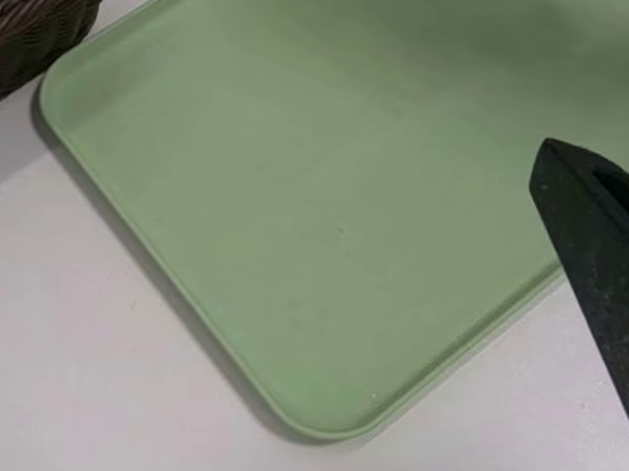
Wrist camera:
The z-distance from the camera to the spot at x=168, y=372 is 40.3 centimetres.
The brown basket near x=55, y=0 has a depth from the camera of 37.7 centimetres.
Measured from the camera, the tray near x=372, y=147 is 45.8 centimetres away.
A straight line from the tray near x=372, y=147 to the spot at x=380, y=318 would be 9.7 centimetres long.
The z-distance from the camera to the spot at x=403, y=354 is 41.2 centimetres.
